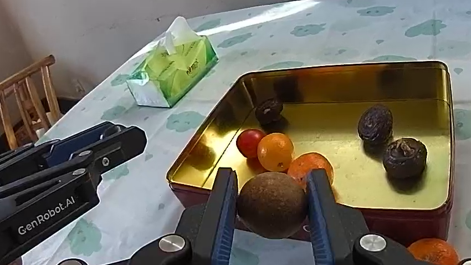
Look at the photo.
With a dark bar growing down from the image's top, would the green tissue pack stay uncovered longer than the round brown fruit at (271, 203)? no
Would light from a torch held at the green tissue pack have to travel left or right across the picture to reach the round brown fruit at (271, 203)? right
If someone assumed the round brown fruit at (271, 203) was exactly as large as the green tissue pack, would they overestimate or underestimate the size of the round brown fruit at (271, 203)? overestimate
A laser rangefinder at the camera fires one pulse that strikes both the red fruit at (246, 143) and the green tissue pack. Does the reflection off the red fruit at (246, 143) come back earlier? yes
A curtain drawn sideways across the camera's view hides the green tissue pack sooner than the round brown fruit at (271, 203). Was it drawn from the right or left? left
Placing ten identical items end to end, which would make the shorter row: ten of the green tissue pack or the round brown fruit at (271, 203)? the round brown fruit
